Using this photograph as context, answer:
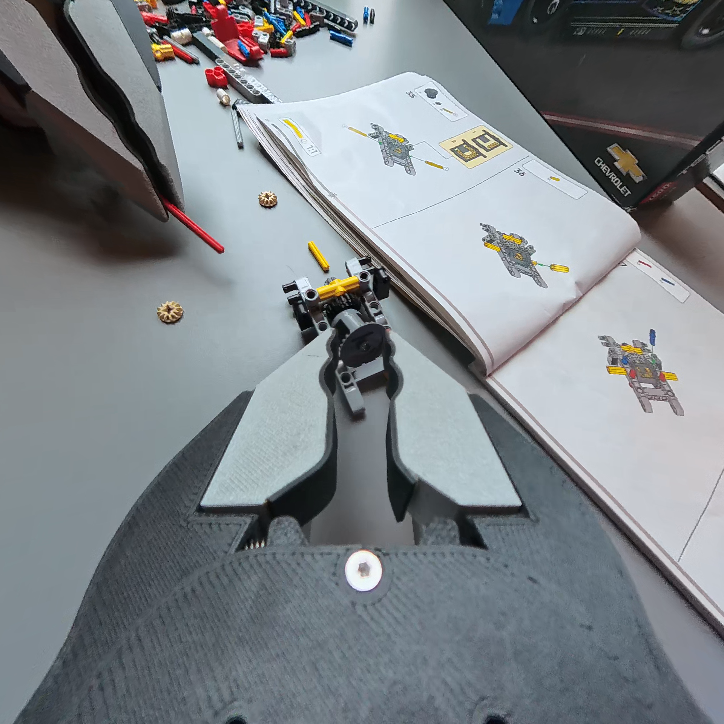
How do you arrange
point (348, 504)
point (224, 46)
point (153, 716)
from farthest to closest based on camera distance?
point (224, 46) → point (348, 504) → point (153, 716)

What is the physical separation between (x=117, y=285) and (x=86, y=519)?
4.83 inches

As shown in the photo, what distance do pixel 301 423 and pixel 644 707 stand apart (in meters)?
0.074

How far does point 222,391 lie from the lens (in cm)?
16.0

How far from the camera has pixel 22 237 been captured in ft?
0.587

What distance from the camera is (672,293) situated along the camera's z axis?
0.750ft

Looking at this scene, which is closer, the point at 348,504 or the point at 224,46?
the point at 348,504

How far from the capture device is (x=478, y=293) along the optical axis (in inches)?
7.40

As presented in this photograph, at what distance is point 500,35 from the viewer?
32.4cm

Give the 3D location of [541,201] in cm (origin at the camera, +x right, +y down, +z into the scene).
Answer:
(14.3, -12.8, 24.2)

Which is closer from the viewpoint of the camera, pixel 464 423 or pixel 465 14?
pixel 464 423

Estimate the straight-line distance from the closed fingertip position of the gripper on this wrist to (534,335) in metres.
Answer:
0.116

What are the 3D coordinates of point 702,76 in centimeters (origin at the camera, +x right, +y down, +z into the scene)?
(23.0, -19.3, 20.5)

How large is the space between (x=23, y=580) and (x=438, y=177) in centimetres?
33.2

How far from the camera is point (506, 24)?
31.6cm

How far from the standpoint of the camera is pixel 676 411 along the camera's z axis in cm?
18.9

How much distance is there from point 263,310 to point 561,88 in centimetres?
35.0

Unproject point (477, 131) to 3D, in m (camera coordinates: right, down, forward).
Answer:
(0.106, -0.211, 0.279)

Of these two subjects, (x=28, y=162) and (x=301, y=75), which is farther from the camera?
(x=301, y=75)

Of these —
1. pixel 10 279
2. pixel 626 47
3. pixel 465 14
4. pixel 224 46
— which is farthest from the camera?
pixel 465 14

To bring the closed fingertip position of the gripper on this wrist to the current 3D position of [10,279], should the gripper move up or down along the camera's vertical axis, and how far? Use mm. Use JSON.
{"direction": "up", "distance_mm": 32}

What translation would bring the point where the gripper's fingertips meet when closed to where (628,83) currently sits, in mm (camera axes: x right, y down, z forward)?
(212, -208, 89)

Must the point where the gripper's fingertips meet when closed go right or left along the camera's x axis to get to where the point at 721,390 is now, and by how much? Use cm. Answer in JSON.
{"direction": "right", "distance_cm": 23.7}

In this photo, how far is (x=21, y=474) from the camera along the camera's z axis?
134mm

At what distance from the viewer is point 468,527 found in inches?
2.44

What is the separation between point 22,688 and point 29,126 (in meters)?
0.303

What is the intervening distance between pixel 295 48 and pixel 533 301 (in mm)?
331
